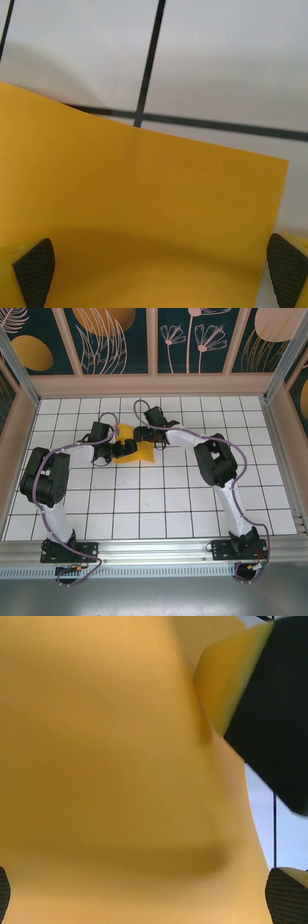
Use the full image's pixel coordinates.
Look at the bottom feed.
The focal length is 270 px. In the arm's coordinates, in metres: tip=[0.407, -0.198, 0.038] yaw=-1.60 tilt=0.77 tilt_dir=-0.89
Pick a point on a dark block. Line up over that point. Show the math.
Dark block: at (291, 718)
Going straight down, the gripper lands at: (96, 859)
Offset right in the picture ≈ 0.024 m
Offset up in the picture ≈ 0.052 m
Picture right, in the arm's axes = (cos(yaw), sin(yaw)) = (cos(-1.60), sin(-1.60)) = (-0.029, -1.000)
Picture up, in the arm's axes = (-sin(yaw), cos(yaw)) = (1.000, -0.029)
Move = offset right × picture right + offset up × picture up = 0.024 × (-0.029, -1.000) + 0.052 × (1.000, -0.029) = (0.051, -0.026) m
New position = tip + move = (0.407, -0.198) + (0.051, -0.026) = (0.458, -0.224) m
Distance to move = √(0.051² + (-0.026)²) = 0.057 m
Lined up to begin with (within 0.02 m)? 0.057 ≥ 0.02, so no
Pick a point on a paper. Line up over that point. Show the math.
Paper: at (87, 767)
Going straight down, the gripper lands at: (96, 859)
Offset right in the picture ≈ -0.005 m
Offset up in the picture ≈ 0.040 m
Picture right, in the arm's axes = (cos(yaw), sin(yaw)) = (cos(-1.60), sin(-1.60)) = (-0.029, -1.000)
Picture up, in the arm's axes = (-sin(yaw), cos(yaw)) = (1.000, -0.029)
Move = offset right × picture right + offset up × picture up = -0.005 × (-0.029, -1.000) + 0.040 × (1.000, -0.029) = (0.040, 0.004) m
New position = tip + move = (0.407, -0.198) + (0.040, 0.004) = (0.447, -0.194) m
Distance to move = √(0.040² + 0.004²) = 0.040 m
Lined up to begin with (within 0.02 m)? 0.040 ≥ 0.02, so no
